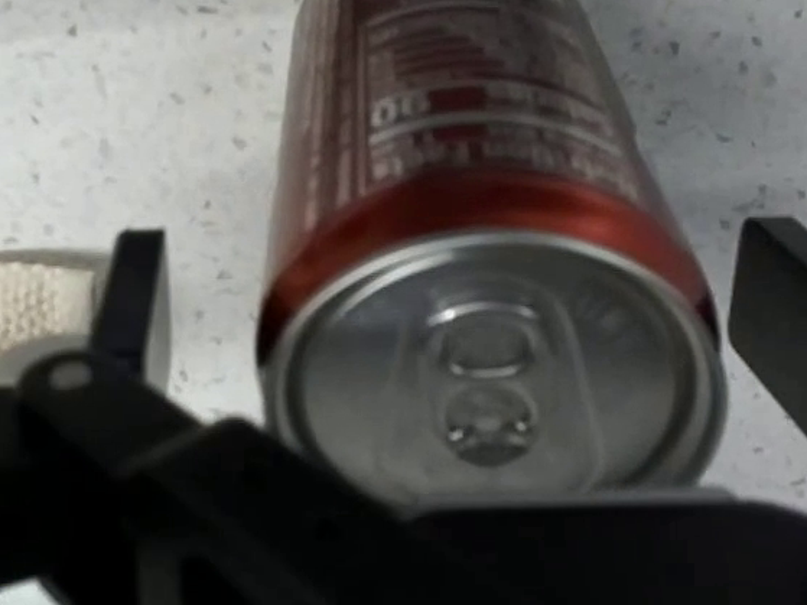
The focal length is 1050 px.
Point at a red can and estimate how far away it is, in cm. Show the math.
Location: (491, 344)
Edge pixels: (271, 235), (658, 189)
Size in pixels = √((658 - 271)² + (235 - 189)²) = 390 px
Actual size ≈ 5.0 cm
Distance from the camera = focal length × actual size / size in pixels = 1050 × 5.0 / 390 = 13.5 cm
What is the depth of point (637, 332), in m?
0.125
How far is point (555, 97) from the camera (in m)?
0.142
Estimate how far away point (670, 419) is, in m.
0.130
